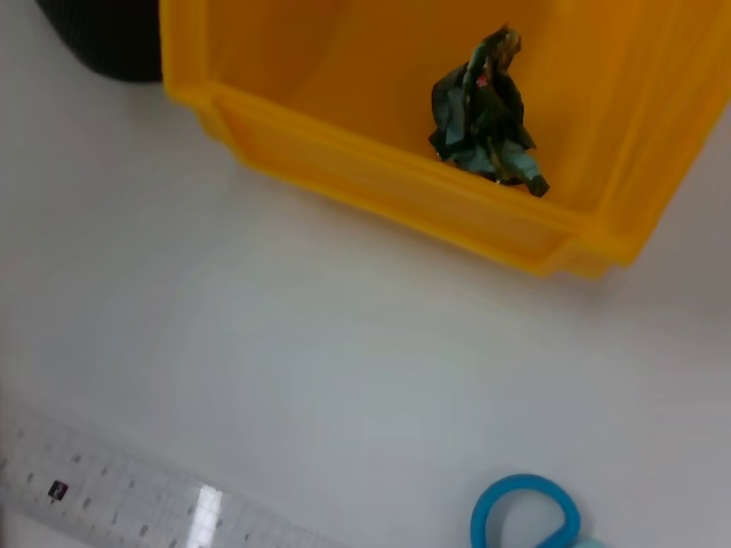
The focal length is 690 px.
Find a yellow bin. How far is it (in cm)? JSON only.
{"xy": [313, 88], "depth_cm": 26.3}
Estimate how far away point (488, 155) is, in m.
0.23
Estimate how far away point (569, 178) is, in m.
0.25
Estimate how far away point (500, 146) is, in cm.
22.8
